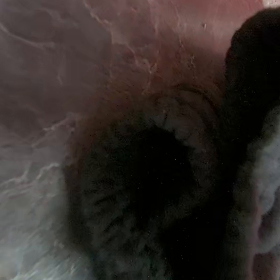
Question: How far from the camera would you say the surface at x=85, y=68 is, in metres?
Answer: About 0.110 m

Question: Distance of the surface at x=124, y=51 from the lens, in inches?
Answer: About 4.9 in

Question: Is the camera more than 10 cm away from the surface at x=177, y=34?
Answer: Yes

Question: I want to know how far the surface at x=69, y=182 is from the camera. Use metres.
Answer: About 0.117 m

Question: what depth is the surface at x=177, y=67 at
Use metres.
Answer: About 0.163 m

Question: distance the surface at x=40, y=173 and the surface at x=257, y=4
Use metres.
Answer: About 0.204 m

